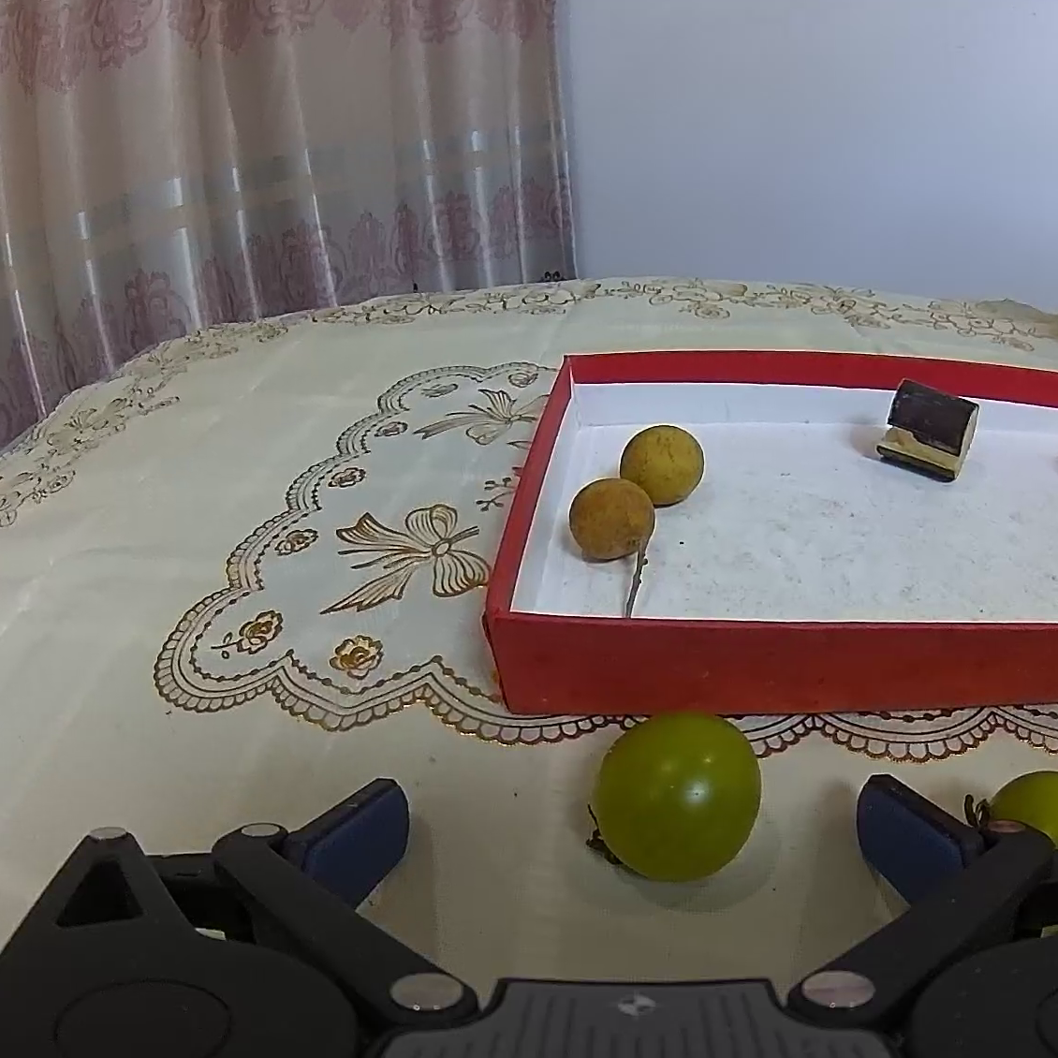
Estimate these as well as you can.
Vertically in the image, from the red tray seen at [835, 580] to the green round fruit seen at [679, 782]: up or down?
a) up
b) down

b

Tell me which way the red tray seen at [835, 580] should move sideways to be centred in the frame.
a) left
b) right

a

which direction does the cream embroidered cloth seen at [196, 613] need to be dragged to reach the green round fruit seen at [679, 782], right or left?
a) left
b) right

b

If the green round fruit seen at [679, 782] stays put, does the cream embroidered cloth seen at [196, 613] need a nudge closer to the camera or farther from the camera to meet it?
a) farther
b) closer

b

